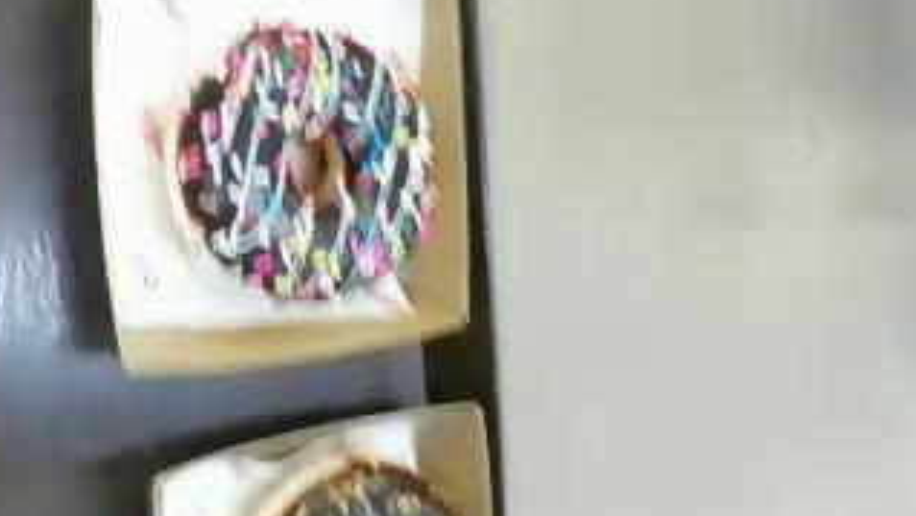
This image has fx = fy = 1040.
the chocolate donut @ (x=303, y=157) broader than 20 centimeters No
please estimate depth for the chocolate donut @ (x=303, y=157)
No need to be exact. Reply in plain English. Its depth is about 33 centimeters.
